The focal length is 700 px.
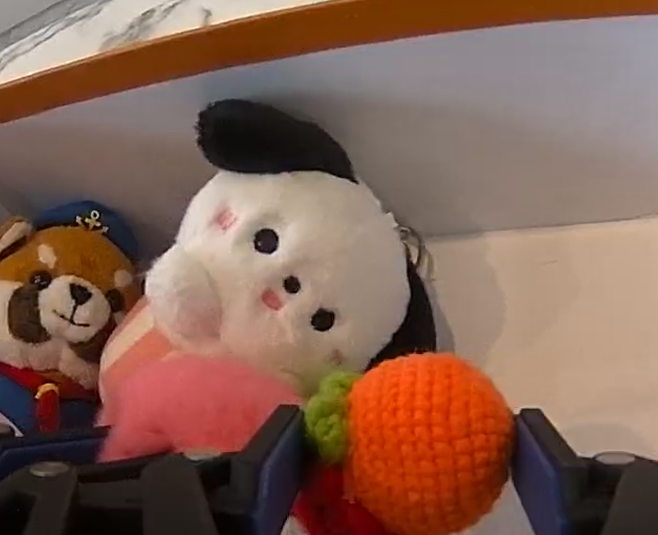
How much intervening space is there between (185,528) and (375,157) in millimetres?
174

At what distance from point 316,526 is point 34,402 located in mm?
146

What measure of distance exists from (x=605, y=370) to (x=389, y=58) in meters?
0.12

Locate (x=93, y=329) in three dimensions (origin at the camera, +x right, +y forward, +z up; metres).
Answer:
(-0.085, 0.243, -0.022)

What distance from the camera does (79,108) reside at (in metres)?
0.23

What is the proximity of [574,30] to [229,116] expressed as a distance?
106 millimetres

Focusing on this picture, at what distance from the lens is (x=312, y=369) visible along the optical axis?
20.2 centimetres

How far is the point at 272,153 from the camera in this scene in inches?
8.24

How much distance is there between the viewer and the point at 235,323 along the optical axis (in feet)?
0.66

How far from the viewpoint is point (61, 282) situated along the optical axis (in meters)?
0.24

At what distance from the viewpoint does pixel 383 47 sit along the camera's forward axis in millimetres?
196

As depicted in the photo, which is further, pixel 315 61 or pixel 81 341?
pixel 81 341

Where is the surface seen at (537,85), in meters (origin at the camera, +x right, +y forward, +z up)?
(0.061, 0.199, 0.054)

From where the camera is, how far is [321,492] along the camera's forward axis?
132 millimetres

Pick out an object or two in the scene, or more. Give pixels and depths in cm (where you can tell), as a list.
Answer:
- orange-rimmed white box (330, 1)
- pink plush (189, 406): 17.4 cm
- white panda-like plush (283, 274): 19.8 cm
- brown dog plush (57, 302): 23.9 cm
- orange crocheted fruit (429, 444): 12.0 cm

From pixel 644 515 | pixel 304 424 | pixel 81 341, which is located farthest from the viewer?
pixel 81 341

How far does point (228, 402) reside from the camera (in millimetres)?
175

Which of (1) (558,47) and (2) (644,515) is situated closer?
(2) (644,515)
